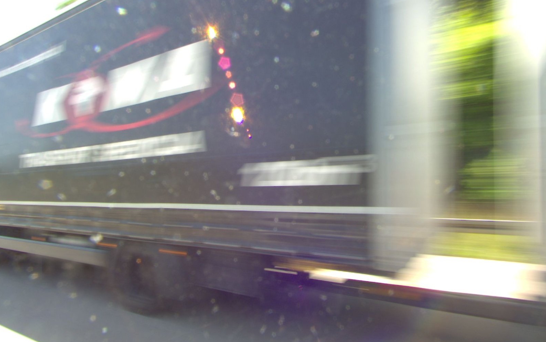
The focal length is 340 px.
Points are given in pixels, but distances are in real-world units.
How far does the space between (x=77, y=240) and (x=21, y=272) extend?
2322 mm

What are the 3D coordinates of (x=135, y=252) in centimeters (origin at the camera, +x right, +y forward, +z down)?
(-176, 424, 100)

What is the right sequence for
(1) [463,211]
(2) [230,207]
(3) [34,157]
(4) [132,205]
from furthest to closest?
(3) [34,157] > (4) [132,205] > (2) [230,207] > (1) [463,211]

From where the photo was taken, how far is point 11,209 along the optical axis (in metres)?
5.48

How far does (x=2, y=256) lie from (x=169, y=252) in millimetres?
4270

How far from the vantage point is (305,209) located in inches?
110

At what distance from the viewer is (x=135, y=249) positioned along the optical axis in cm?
426

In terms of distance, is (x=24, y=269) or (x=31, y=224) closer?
(x=31, y=224)

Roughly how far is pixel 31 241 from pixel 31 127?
5.77 feet

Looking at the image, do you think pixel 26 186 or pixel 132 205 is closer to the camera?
pixel 132 205

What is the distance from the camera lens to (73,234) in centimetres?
487

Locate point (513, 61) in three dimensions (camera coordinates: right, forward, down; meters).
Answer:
(1.49, 2.17, -0.65)

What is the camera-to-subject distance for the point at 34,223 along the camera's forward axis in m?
5.16

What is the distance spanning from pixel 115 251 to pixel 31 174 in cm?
222

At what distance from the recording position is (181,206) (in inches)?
139

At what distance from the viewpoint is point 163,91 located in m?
3.79

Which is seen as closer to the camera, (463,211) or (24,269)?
(463,211)

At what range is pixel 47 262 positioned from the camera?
6.96 meters

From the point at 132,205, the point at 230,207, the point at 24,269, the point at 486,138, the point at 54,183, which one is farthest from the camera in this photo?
the point at 486,138

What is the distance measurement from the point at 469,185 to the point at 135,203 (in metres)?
13.0

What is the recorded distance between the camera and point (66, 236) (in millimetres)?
5123

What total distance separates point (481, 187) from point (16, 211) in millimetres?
11858

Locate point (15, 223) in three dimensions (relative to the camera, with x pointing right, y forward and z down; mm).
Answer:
(-4254, 5437, 835)
